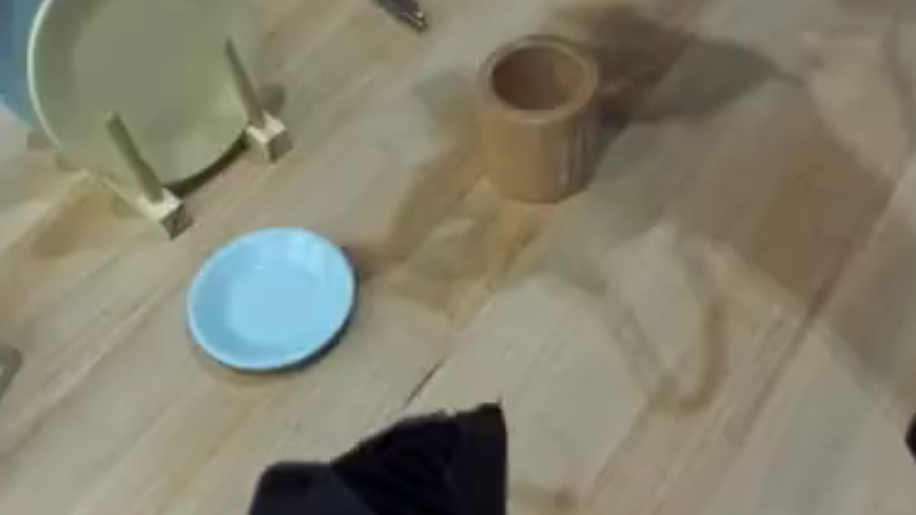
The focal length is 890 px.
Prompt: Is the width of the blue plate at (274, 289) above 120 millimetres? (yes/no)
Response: No

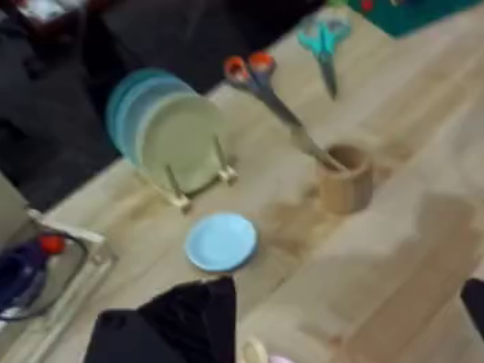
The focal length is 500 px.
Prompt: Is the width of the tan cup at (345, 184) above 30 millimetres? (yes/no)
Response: Yes

